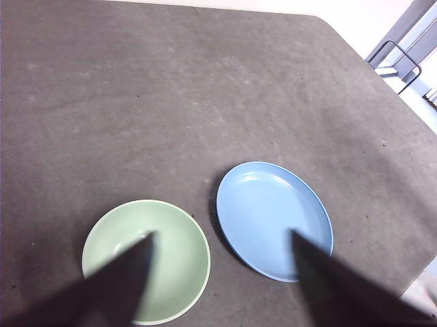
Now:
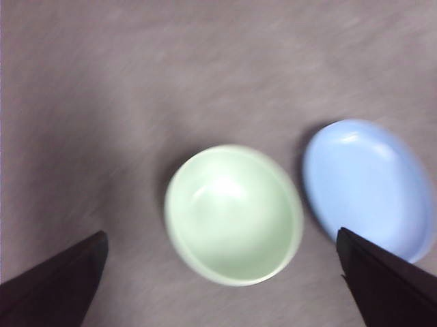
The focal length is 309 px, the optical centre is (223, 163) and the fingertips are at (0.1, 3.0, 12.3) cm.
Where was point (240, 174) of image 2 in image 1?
[157, 222]
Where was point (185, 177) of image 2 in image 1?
[102, 232]
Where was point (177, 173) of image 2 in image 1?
[92, 229]
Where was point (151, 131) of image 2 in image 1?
[69, 198]
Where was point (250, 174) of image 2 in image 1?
[166, 221]
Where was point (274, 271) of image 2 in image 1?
[192, 303]
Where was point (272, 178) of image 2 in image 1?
[186, 221]
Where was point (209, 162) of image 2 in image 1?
[126, 215]
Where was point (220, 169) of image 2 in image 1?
[137, 220]
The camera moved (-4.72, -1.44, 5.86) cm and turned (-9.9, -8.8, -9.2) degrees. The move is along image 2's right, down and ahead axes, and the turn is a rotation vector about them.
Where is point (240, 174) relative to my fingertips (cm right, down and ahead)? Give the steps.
Match in image 1: (157, 222)
Lens distortion: small
Without the rotation = (157, 222) rotated by (9.9, 8.8, 9.2) degrees = (202, 160)
Parallax in x = 202 - 240 = -38 px
Pixels from centre = 202 - 223 = -21 px
Depth = (focal length × move right - pixels from centre × move ahead) / parallax = (309 × (-4.72) - (-21) × 5.86) / (-38) = (-1458.48 - (-123.06)) / (-38) = -1335.42 / (-38) = 35.1 cm
Right of the camera = (x - centre x) × depth / focal length = (240 - 223) × 35.1 / 309 = 1.9 cm
Down from the camera = (y - centre y) × depth / focal length = (174 - 163) × 35.1 / 309 = 1.2 cm
From the fingertips = (right, down, depth) - fingertips = (1.9, 1.2, 35.1) - (0.1, 3.0, 12.3) = (1.8, -1.8, 22.8) cm
If I closed now, would that point be between the fingertips? no
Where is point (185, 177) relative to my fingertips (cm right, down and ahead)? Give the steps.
Match in image 1: (102, 232)
Lens distortion: small
Without the rotation = (102, 232) rotated by (9.9, 8.8, 9.2) degrees = (151, 161)
Parallax in x = 151 - 185 = -34 px
Pixels from centre = 151 - 223 = -72 px
Depth = (focal length × move right - pixels from centre × move ahead) / parallax = (309 × (-4.72) - (-72) × 5.86) / (-34) = (-1458.48 - (-421.92)) / (-34) = -1036.56 / (-34) = 30.5 cm
Right of the camera = (x - centre x) × depth / focal length = (185 - 223) × 30.5 / 309 = -3.8 cm
Down from the camera = (y - centre y) × depth / focal length = (177 - 163) × 30.5 / 309 = 1.4 cm
From the fingertips = (right, down, depth) - fingertips = (-3.8, 1.4, 30.5) - (0.1, 3.0, 12.3) = (-3.9, -1.6, 18.2) cm
If I closed now, would that point be between the fingertips? no
